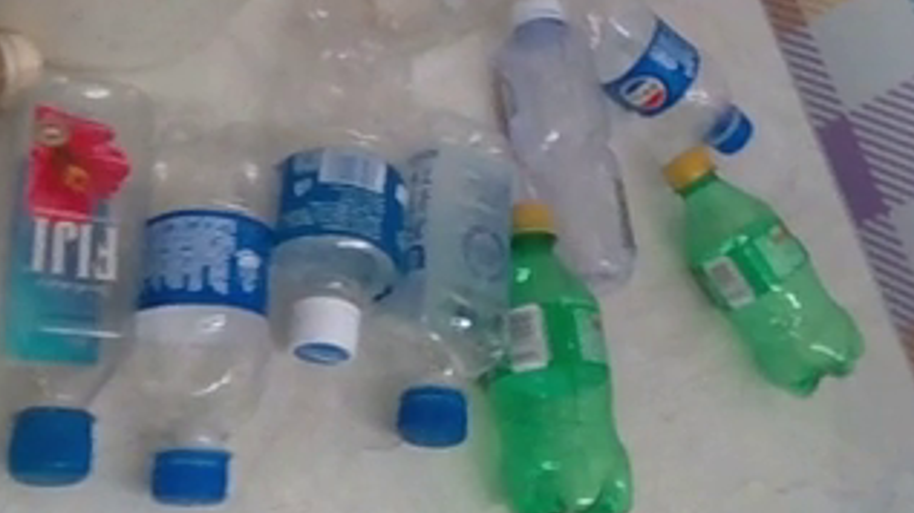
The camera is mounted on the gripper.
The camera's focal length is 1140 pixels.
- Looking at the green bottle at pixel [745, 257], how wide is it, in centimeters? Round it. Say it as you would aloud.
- six centimetres
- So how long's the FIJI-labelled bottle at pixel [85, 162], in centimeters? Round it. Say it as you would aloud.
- sixteen centimetres
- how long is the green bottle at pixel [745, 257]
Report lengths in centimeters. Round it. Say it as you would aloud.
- sixteen centimetres
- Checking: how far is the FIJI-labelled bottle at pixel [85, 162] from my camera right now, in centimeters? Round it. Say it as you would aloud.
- forty-five centimetres
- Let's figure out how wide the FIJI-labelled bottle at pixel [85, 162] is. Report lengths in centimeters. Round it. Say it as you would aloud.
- five centimetres
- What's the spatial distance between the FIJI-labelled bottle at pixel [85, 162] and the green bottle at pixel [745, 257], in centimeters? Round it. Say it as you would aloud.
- forty centimetres
